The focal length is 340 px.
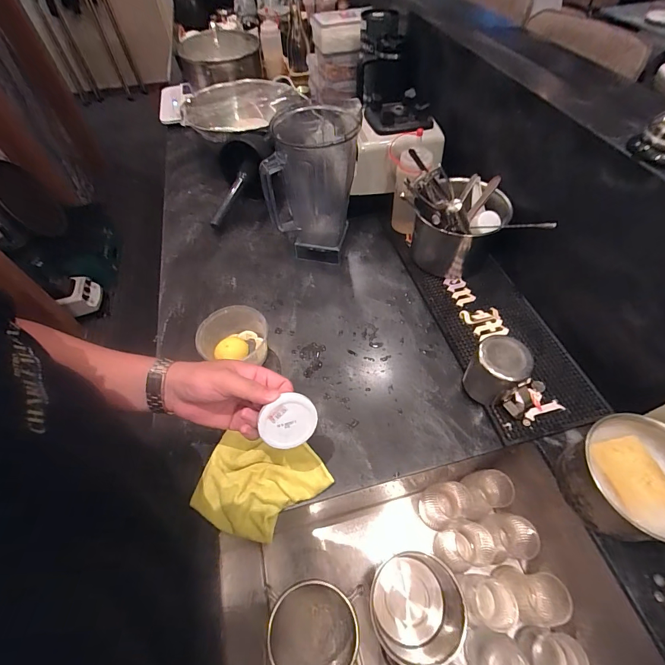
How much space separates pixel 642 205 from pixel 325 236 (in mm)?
481

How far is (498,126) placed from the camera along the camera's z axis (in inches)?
24.27

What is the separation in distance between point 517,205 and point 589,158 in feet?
0.450

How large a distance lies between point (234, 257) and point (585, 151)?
63.5 cm

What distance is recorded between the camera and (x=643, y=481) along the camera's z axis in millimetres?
404

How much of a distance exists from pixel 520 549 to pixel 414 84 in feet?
3.075

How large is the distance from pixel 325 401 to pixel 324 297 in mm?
224

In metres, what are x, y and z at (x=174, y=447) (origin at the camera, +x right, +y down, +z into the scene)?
(-0.238, 0.175, 0.511)

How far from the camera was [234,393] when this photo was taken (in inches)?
13.93

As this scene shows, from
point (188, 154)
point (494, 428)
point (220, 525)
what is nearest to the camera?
point (220, 525)

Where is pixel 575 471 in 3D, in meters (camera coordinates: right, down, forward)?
(0.307, 0.176, 0.428)

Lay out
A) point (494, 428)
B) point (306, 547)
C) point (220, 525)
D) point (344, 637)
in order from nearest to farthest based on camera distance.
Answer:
point (220, 525), point (494, 428), point (344, 637), point (306, 547)

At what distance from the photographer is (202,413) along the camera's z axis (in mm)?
383

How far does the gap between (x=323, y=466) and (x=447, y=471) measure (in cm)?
36.0

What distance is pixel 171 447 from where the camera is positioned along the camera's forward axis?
510 mm

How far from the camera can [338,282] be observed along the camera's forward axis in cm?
70.3

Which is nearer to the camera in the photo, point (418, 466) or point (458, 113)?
point (418, 466)

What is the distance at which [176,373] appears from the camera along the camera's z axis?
37.0 cm

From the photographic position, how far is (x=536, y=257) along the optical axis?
1.942ft

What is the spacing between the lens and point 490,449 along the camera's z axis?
499 millimetres

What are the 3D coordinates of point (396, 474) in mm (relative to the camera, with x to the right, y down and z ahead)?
(91, 203, 483)

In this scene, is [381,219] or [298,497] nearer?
[298,497]
